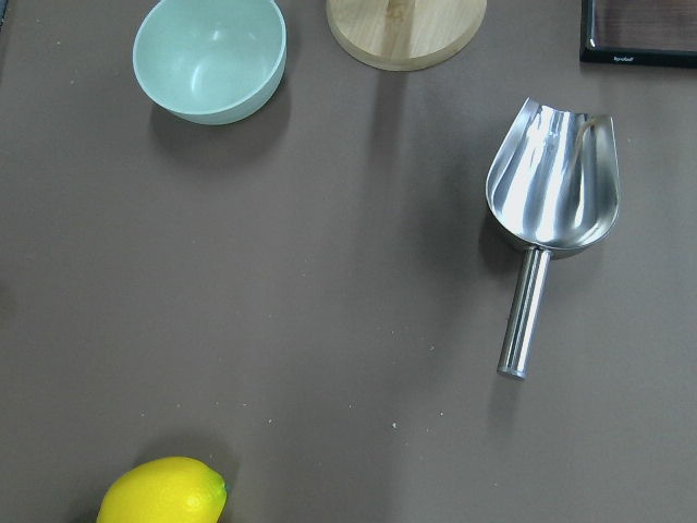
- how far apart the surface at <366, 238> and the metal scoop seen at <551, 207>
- 14.9 cm
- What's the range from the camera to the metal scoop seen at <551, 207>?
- 39.0 cm
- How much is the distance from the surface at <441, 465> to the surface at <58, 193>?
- 41.5 cm
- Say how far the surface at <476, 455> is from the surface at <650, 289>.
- 18.7 cm
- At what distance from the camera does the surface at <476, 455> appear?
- 37.5 cm
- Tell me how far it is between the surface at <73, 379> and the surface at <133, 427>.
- 6.9 cm
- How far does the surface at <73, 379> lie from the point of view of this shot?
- 42.5 cm
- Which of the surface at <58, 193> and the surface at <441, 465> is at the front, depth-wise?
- the surface at <441, 465>
